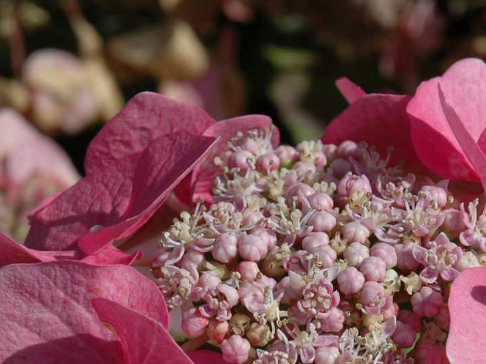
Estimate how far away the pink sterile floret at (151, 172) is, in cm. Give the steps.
Edge pixels: (27, 246), (270, 120)
Physical span ≈ 5.2 cm
Span in the image = √((270 − 27)² + (246 − 120)²) = 274 px
Focal length ≈ 1400 px
Distance = focal length × physical span / span in the image = 1400 × 5.2 / 274 = 26.6 cm
